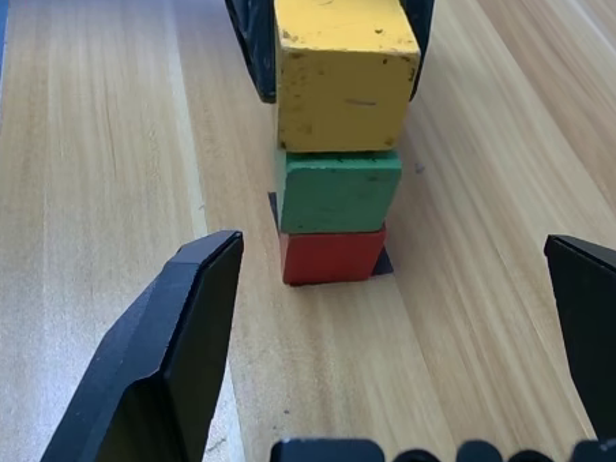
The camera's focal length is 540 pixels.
Query: What's the depth of the red block at (334, 258) in this frame?
Result: 23cm
Query: What's the z-distance of the green block at (340, 191) from the camera?
Result: 19cm
Query: How far away from the viewer does the spot at pixel (469, 273) sit?
Result: 26cm
